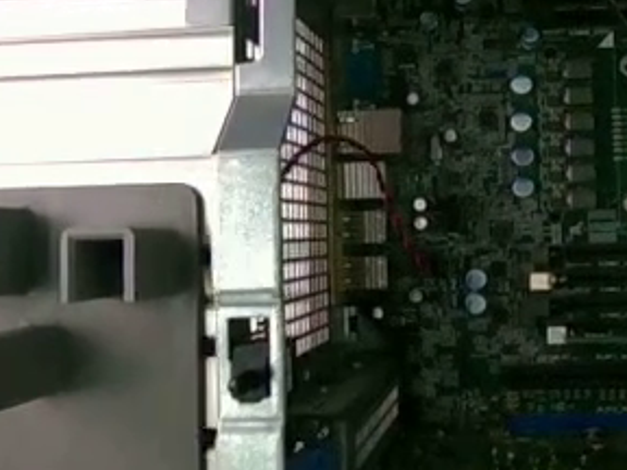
(1) Estimate how far pixel (x=569, y=260) lies from pixel (x=353, y=283) in the physical scene. Report lengths in cm. No need to be exact. Say it as you would aloud.
Solution: Eight centimetres
(2) distance from camera to pixel (x=569, y=260), in cm? No need to be exact. Say it as you would aloud.
Solution: Thirty-three centimetres
(3) Find the distance between pixel (x=512, y=357) and the camera. Report lengths in cm. No need to be exact. Say it as you would aloud.
Solution: Thirty-four centimetres
(4) What's the distance from my viewpoint to pixel (x=591, y=88), in cm? No need to be exact. Say it as you would aloud.
Solution: Thirty-three centimetres
(5) From pixel (x=591, y=88), how far is pixel (x=551, y=260), in cm? No need to be exact. Say it as you would aloud.
Solution: Seven centimetres
(6) how far away is pixel (x=362, y=314) from the camera in this shot
Report lengths in cm. No need to be exact. Say it as you would aloud.
Solution: Thirty-four centimetres
(7) How far does pixel (x=541, y=290) lie from the point of view of this shot, in cm? No need to be exact. Say it as you would aloud.
Solution: Thirty-two centimetres
